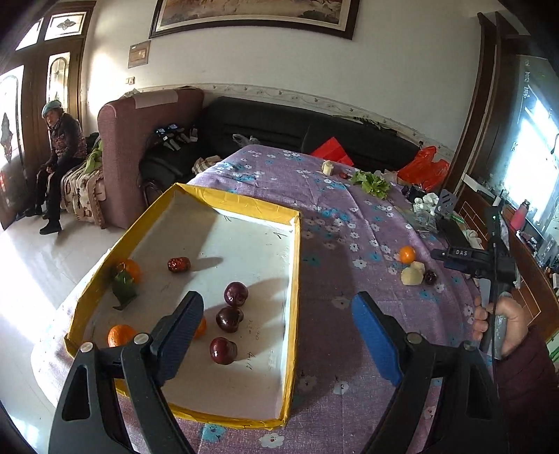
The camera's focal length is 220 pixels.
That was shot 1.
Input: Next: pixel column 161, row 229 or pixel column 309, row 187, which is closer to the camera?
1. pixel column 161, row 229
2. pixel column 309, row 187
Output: 1
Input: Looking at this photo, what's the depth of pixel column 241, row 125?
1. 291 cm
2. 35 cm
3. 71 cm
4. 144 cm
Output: 4
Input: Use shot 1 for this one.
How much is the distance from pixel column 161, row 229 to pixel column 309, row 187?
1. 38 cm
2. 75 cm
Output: 1
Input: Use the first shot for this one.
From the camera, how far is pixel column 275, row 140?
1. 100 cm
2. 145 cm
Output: 2
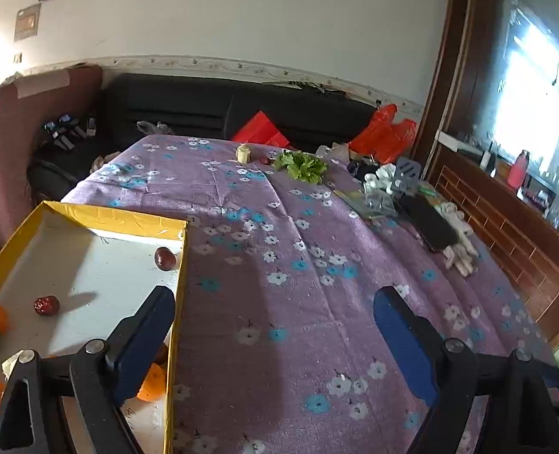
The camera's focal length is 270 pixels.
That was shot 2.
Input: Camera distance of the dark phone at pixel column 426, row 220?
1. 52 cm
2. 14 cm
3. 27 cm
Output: 1
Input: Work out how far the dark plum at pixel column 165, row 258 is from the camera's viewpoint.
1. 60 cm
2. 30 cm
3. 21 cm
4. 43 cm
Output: 2
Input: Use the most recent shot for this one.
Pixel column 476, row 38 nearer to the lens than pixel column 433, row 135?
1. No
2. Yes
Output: 2
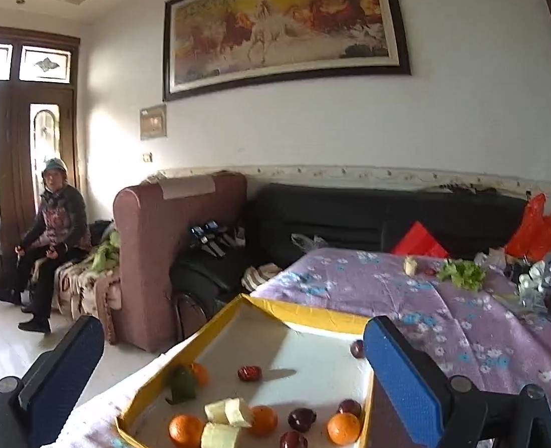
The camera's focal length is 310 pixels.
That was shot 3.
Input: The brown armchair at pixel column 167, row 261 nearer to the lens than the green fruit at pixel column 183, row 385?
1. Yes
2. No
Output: 2
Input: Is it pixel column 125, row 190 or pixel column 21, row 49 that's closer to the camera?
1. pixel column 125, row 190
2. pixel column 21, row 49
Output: 1
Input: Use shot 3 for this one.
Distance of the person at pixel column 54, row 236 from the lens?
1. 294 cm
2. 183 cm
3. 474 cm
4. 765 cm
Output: 2
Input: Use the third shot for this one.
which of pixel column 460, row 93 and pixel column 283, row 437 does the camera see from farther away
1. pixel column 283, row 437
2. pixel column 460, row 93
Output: 2
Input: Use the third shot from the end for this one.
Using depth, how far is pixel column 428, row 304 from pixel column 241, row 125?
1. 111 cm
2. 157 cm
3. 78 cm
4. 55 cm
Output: 2
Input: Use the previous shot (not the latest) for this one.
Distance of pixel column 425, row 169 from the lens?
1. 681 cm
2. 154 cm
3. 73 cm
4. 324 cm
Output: 2
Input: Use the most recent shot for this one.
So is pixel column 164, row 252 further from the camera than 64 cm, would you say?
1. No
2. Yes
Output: 2
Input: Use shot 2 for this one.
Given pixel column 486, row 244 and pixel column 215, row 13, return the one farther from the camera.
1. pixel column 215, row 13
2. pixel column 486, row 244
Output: 1
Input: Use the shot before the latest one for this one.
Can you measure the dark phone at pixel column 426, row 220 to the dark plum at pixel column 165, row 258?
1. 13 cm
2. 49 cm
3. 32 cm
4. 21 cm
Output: 2
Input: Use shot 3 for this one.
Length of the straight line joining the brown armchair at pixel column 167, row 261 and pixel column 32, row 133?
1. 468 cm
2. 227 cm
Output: 2
